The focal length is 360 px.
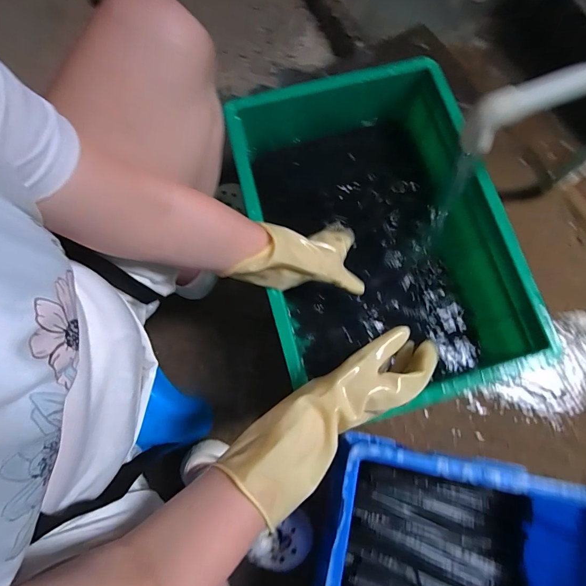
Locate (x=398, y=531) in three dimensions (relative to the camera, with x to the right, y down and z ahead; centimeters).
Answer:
(16.5, 37.3, 55.4)

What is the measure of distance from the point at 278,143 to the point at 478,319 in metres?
0.473

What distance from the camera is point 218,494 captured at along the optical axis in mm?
301

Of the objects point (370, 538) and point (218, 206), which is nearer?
point (218, 206)

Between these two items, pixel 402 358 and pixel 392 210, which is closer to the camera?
pixel 402 358

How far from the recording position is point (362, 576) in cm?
54.7

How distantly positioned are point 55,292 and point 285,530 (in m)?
0.512

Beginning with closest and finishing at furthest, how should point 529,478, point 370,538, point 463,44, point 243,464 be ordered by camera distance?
point 243,464 → point 529,478 → point 370,538 → point 463,44

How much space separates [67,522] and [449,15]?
1.410m

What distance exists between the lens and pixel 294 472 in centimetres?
32.8

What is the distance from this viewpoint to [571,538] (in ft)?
1.624

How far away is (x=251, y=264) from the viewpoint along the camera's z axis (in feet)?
1.414

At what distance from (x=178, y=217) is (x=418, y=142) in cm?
47.7

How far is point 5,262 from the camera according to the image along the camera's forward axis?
0.214 meters

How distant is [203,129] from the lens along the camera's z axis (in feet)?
1.227

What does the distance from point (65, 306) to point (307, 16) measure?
108.8 cm

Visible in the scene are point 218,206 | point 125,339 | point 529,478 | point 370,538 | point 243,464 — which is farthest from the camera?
point 370,538

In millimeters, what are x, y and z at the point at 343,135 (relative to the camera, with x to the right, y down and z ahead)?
(96, -296, 684)

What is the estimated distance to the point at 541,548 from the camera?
52.2cm

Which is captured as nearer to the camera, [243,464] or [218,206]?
[243,464]

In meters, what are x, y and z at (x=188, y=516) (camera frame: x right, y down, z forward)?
(-0.083, 0.179, 0.290)

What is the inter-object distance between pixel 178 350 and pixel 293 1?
0.995 m

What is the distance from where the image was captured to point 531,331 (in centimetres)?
51.8
